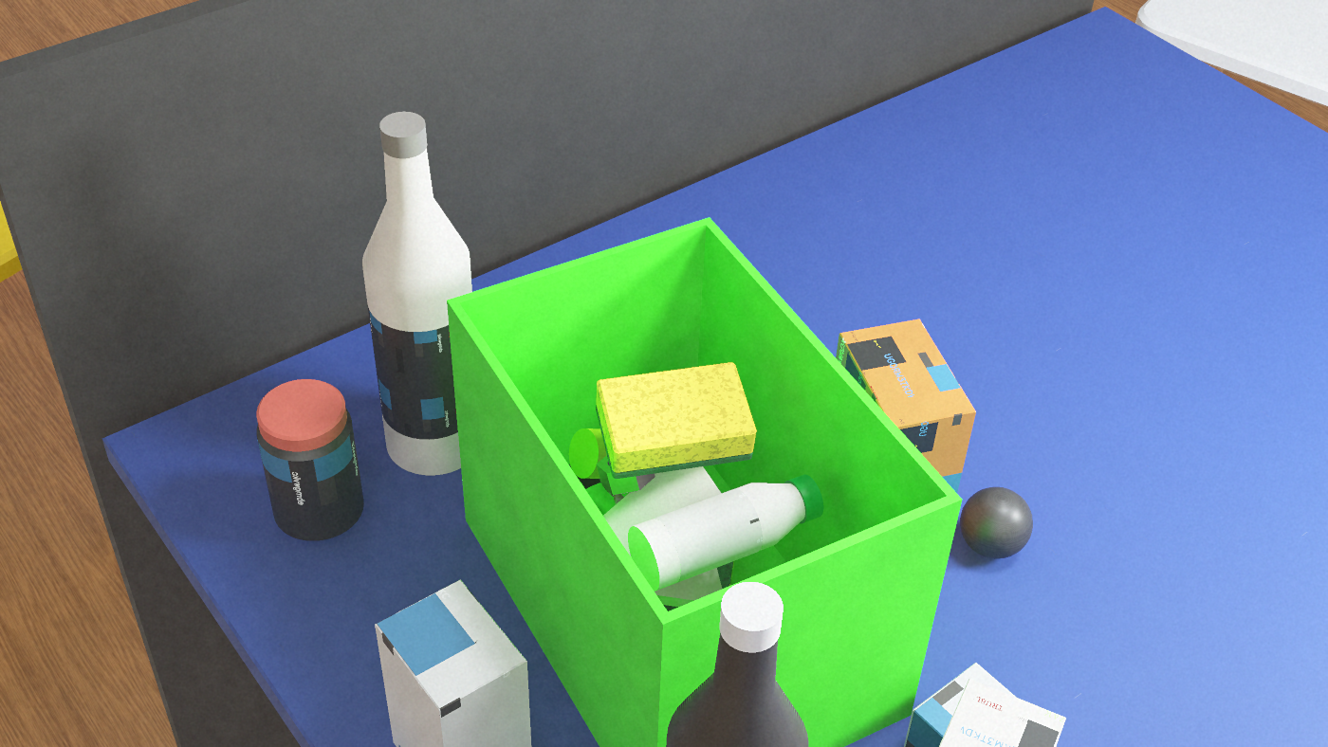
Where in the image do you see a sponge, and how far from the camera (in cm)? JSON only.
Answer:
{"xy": [674, 420], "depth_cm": 102.9}

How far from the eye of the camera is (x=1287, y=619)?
1150 mm

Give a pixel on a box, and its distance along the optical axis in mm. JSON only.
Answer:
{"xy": [452, 675], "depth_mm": 937}

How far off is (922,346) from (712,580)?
21.8 cm

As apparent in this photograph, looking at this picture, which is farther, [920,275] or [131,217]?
[920,275]

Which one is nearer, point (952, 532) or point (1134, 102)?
point (952, 532)

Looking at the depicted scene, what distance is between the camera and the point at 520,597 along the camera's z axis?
112.0 centimetres

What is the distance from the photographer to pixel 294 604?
113.3 centimetres

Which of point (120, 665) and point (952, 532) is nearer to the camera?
point (952, 532)

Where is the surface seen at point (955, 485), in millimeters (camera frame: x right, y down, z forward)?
(203, 78, 1098)

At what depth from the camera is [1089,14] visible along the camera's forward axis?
1761mm

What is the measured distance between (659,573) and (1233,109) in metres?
0.963

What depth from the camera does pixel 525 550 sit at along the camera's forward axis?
1.065 meters

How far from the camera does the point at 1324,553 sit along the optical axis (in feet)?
3.927

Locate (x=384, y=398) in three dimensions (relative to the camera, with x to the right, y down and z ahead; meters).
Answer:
(-0.211, 0.019, 1.192)

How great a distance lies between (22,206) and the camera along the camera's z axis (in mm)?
1113

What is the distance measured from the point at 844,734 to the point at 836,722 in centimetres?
2.1

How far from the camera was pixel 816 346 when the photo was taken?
3.353 feet

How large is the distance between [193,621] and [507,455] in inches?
23.00
